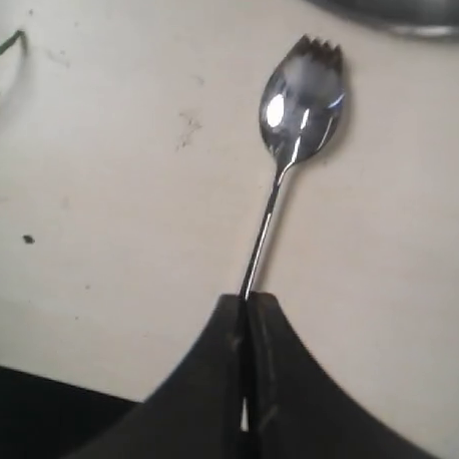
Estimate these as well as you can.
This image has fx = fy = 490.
jaw tip to the spoon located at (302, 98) distance: 14.6 cm
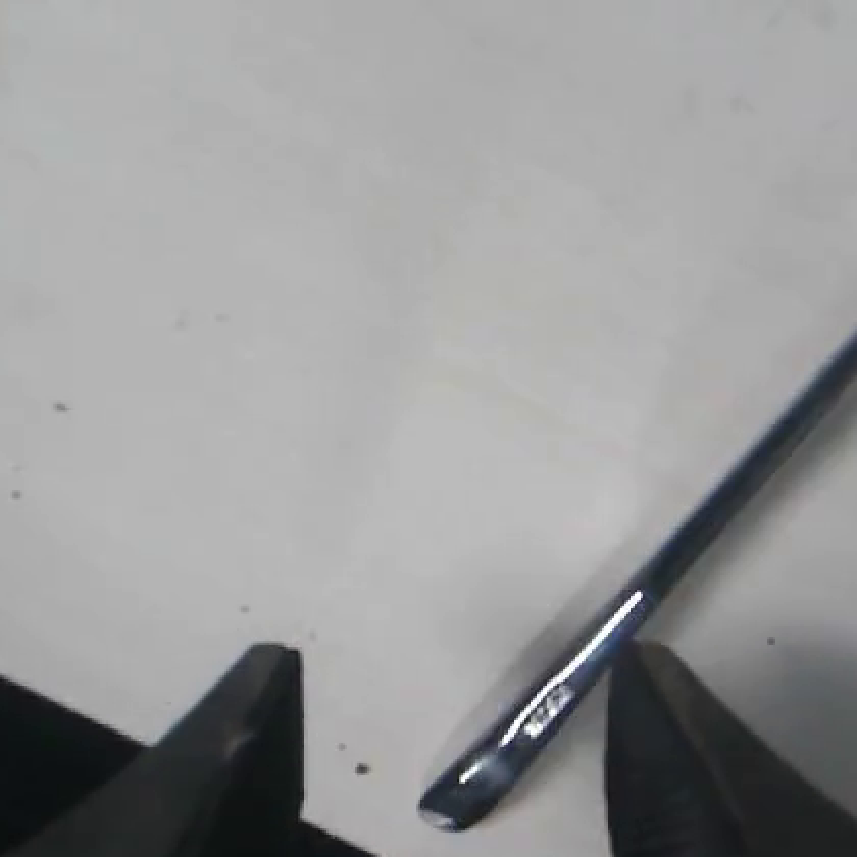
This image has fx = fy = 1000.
jaw tip to the spoon handle located at (711, 521) distance: 4.2 cm
